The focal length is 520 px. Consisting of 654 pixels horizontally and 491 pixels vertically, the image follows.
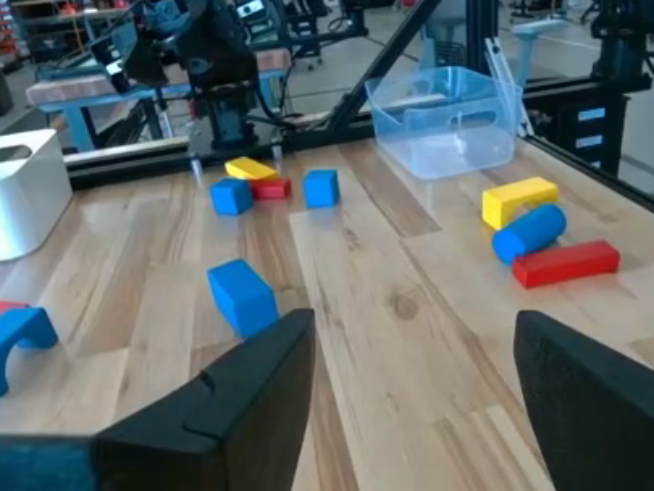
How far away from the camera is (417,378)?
0.316m

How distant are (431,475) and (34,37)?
4779mm

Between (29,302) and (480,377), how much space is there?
38.1 cm

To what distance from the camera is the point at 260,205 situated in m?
0.584

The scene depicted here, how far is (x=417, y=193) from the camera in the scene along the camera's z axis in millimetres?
553

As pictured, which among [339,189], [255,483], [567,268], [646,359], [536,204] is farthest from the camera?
[339,189]

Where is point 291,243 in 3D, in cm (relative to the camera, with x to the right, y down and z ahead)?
(-3.2, -0.2, 49.6)

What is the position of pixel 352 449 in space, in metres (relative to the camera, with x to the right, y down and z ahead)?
(0.014, 0.108, 0.277)

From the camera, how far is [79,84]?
5.403 ft

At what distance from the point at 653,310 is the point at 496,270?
4.50 inches

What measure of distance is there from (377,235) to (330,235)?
0.045 metres

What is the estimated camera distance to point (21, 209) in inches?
21.29

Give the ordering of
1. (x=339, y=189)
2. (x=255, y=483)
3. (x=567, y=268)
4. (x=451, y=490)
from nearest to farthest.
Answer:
(x=255, y=483), (x=451, y=490), (x=567, y=268), (x=339, y=189)

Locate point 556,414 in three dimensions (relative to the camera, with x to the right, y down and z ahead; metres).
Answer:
(0.039, 0.029, 0.085)

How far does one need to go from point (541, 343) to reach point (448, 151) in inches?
19.80

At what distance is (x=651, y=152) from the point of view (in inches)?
96.46

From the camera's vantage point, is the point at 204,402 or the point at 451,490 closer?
the point at 204,402

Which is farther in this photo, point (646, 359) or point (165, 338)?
point (165, 338)

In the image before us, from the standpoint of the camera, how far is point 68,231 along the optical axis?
0.593 metres

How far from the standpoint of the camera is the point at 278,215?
1.811 feet

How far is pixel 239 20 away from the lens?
537 mm

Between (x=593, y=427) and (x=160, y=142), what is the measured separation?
780 mm

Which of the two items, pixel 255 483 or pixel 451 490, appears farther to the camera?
pixel 451 490
